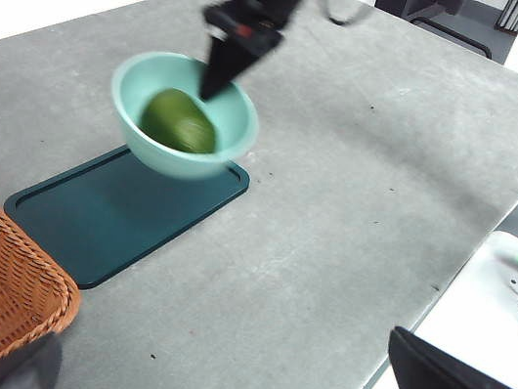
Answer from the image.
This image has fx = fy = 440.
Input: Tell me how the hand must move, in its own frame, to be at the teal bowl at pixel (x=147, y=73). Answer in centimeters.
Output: left by 8.7 cm, up by 6.6 cm, forward by 39.9 cm
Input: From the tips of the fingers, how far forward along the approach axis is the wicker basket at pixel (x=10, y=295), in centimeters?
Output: 27.4 cm
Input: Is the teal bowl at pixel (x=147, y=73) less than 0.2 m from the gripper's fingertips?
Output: nope
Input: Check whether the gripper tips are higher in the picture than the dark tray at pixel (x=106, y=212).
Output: nope
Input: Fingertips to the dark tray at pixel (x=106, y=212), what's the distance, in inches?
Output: 16.7 in
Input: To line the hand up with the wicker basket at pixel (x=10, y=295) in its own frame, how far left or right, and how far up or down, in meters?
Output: left by 0.209 m, down by 0.133 m
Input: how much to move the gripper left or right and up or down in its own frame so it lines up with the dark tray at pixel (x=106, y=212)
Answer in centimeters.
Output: left by 14.3 cm, down by 8.6 cm
